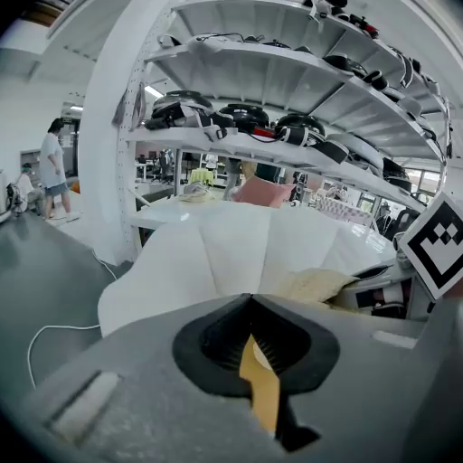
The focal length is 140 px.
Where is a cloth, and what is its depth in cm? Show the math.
Position in the image: (203, 175)
Edge pixels: (190, 175), (212, 177)
Size in the image = √((212 - 190)² + (177 - 175)²) = 22 px
True size ≈ 61.2 cm
Distance from the camera = focal length × true size / size in the image = 140 × 61.2 / 22 = 389.5 cm
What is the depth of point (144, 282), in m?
0.275
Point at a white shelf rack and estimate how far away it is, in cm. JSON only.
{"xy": [240, 145], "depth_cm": 43.7}
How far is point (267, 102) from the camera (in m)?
0.773
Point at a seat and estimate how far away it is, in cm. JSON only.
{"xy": [240, 248], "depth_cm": 41.1}
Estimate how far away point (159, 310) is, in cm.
26.3
